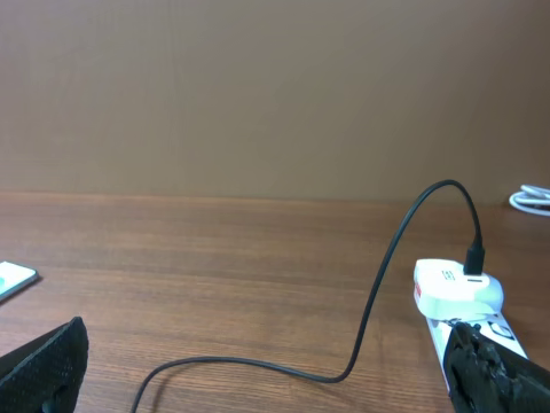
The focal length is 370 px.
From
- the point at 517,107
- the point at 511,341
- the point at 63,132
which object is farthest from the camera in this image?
the point at 63,132

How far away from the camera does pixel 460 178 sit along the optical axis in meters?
0.591

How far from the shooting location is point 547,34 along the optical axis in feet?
1.623

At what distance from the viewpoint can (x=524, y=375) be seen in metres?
0.068

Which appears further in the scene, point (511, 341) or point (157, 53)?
point (157, 53)

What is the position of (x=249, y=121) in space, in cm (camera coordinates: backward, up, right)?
(-58.5, 13.5, -4.1)

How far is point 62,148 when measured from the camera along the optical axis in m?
0.640

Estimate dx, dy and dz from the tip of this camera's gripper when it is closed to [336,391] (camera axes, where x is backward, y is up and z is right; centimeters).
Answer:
(-19.9, -11.2, 5.1)

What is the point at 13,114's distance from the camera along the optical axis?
621mm

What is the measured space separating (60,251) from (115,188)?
0.196 metres

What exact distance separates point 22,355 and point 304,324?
1.023 feet

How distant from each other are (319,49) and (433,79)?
16.9cm

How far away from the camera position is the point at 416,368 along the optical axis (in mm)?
312

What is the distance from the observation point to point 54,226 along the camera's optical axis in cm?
55.5

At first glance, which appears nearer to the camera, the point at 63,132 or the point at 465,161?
the point at 465,161

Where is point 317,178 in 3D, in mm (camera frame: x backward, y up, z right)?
(-614, 46, 70)

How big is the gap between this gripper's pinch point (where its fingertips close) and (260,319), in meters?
0.285

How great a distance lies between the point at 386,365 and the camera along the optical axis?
31.6 centimetres

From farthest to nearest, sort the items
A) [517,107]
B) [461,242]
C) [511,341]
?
1. [517,107]
2. [461,242]
3. [511,341]

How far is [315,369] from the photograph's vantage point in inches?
12.29

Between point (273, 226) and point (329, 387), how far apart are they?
0.277 meters

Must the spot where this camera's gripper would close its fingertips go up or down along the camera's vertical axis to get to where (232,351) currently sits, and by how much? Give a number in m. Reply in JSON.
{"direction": "down", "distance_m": 0.095}

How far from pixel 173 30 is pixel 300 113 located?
22.3 cm

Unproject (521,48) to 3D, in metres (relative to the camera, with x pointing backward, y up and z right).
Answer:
(-0.505, 0.214, 0.334)

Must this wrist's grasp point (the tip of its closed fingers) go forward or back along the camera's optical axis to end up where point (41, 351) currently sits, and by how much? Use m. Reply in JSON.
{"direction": "back", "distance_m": 0.019}

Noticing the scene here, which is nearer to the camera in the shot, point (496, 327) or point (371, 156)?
point (496, 327)

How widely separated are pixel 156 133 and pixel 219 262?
272 mm
